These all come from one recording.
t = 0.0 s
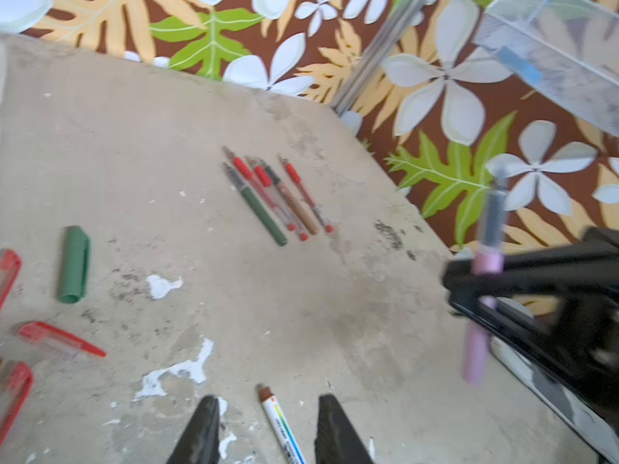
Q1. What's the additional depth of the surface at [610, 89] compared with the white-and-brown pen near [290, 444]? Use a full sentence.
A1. The difference in camera distance, the surface at [610, 89] minus the white-and-brown pen near [290, 444], is 225 mm.

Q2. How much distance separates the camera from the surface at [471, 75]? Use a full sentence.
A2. The range from the camera to the surface at [471, 75] is 691 mm.

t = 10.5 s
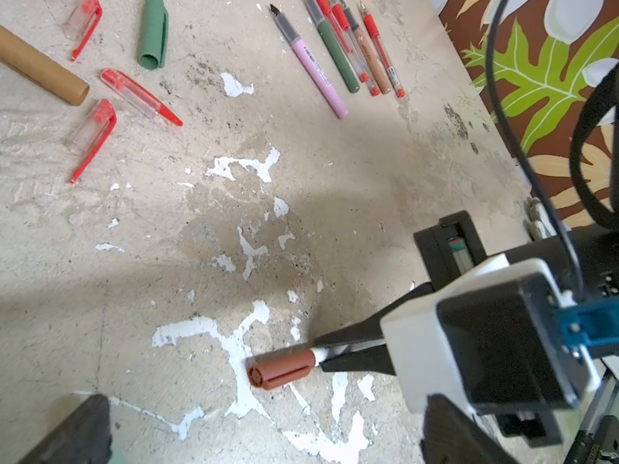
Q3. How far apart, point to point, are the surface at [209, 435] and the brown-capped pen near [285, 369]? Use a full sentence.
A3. From the surface at [209, 435] to the brown-capped pen near [285, 369] it is 50 mm.

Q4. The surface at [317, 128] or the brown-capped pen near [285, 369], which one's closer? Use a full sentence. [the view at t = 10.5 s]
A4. Depth-wise, of the brown-capped pen near [285, 369] and the surface at [317, 128], the nearer is the brown-capped pen near [285, 369].

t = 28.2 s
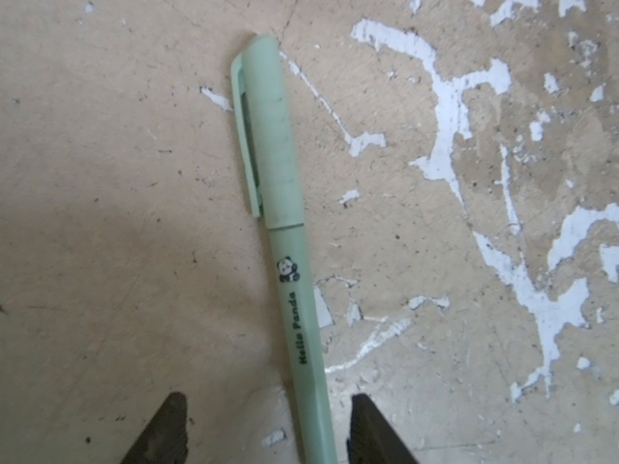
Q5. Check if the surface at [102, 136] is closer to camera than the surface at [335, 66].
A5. Yes.

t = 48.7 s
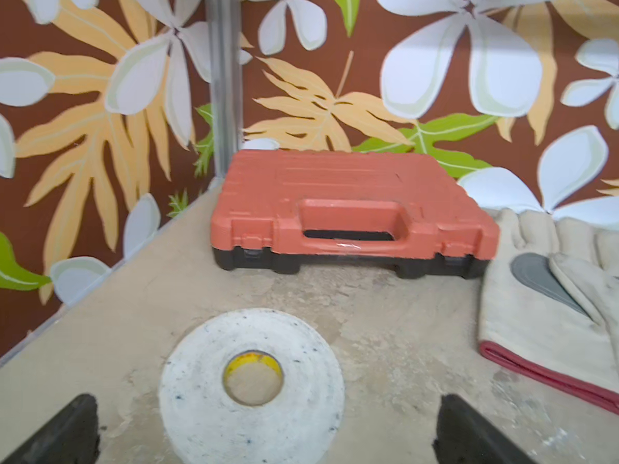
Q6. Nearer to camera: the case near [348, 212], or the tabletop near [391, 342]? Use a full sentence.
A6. For the case near [348, 212] versus the tabletop near [391, 342], closer to the camera is the tabletop.

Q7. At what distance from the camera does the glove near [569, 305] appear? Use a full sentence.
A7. The z-distance from the camera to the glove near [569, 305] is 328 mm.

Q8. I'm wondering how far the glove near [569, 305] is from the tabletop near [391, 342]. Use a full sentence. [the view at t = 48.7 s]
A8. The straight-line distance between the tabletop near [391, 342] and the glove near [569, 305] is 162 mm.

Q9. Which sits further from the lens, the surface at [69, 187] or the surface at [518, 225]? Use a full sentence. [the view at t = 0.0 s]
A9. Of the pair the surface at [518, 225] and the surface at [69, 187], the one farther out is the surface at [518, 225].

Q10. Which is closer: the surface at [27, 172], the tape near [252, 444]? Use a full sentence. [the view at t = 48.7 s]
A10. Comparing the surface at [27, 172] with the tape near [252, 444], the nearer to the camera is the tape near [252, 444].

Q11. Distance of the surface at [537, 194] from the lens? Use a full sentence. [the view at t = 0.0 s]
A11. The depth at the surface at [537, 194] is 645 mm.

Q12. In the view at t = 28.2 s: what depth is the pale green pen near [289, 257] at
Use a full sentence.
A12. Seen from the camera, the pale green pen near [289, 257] lies at a depth of 110 mm.

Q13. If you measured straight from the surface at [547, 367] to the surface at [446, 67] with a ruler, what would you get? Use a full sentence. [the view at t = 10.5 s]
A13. The distance separating the surface at [547, 367] and the surface at [446, 67] is roughly 603 mm.

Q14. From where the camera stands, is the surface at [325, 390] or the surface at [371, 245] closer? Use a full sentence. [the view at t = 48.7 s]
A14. Between the surface at [325, 390] and the surface at [371, 245], the lens is nearest to the surface at [325, 390].

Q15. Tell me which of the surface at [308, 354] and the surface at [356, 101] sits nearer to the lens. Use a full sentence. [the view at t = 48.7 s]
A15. Of the two, the surface at [308, 354] and the surface at [356, 101], the one nearest the camera is the surface at [308, 354].

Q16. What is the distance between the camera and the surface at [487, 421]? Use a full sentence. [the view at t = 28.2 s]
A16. The camera is separated from the surface at [487, 421] by 149 mm.

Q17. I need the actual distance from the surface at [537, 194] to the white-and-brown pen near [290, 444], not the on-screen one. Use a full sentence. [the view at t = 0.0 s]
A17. The distance from the surface at [537, 194] to the white-and-brown pen near [290, 444] is 593 mm.

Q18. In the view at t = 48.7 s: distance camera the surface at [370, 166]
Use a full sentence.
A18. The surface at [370, 166] has a depth from the camera of 425 mm.

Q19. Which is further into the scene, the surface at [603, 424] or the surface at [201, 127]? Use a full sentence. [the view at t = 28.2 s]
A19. Of the surface at [603, 424] and the surface at [201, 127], the more remote from the camera is the surface at [603, 424].

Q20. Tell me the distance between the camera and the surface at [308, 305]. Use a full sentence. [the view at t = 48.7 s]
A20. The camera sees the surface at [308, 305] at a depth of 310 mm.

